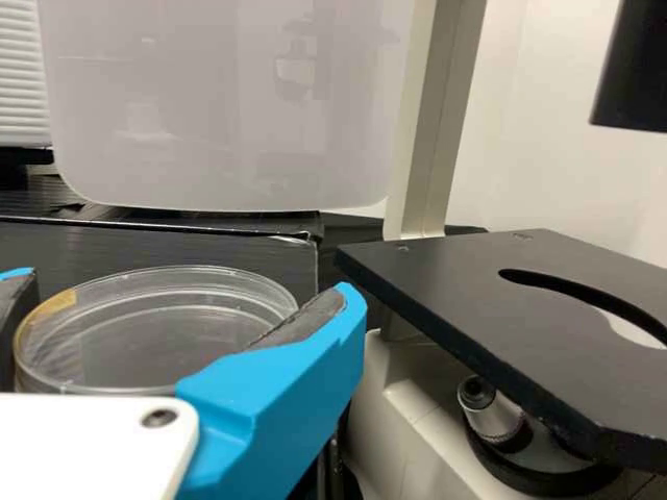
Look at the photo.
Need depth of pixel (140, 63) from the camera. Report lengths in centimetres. 30.8 centimetres
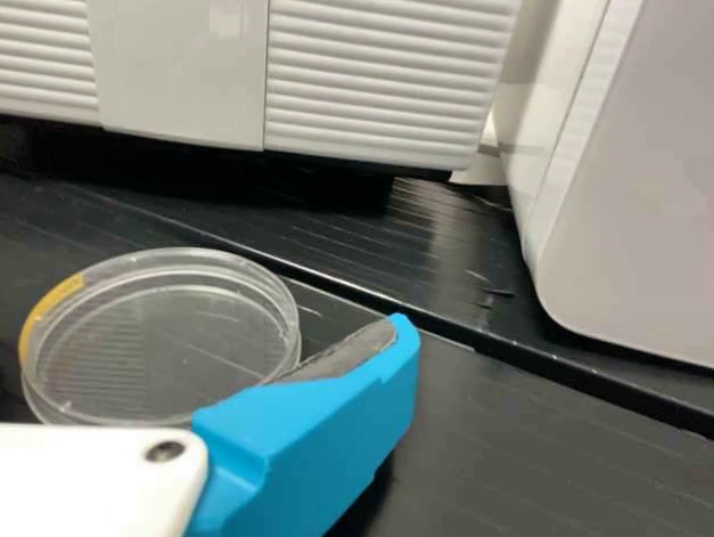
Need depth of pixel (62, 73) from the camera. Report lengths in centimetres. 25.9 centimetres
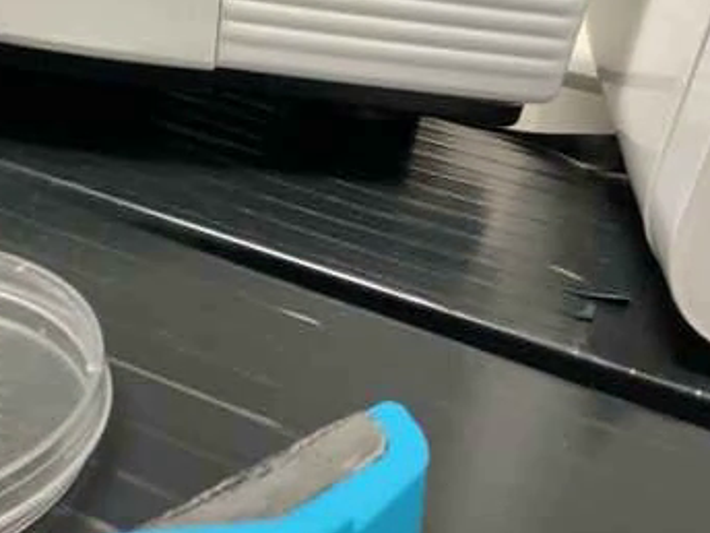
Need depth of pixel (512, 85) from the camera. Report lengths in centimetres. 33.7 centimetres
